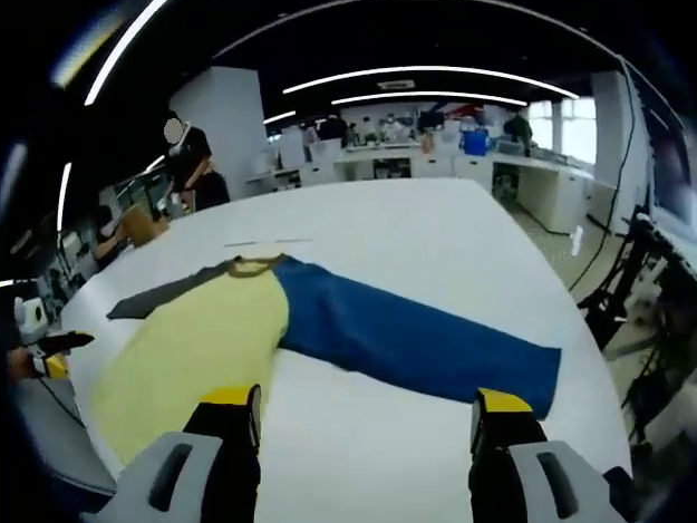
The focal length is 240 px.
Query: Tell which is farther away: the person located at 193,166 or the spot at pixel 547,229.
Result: I think the spot at pixel 547,229.
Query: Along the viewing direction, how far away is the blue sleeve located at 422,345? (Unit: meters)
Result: Estimated at 0.215 m.
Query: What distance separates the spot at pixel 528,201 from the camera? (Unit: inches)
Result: Around 93.4 in.
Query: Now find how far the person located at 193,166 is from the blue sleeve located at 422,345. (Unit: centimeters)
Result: 184.5 cm or so.
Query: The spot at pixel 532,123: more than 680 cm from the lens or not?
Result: no
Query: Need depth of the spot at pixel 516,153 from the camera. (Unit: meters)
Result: Looks like 2.178 m.
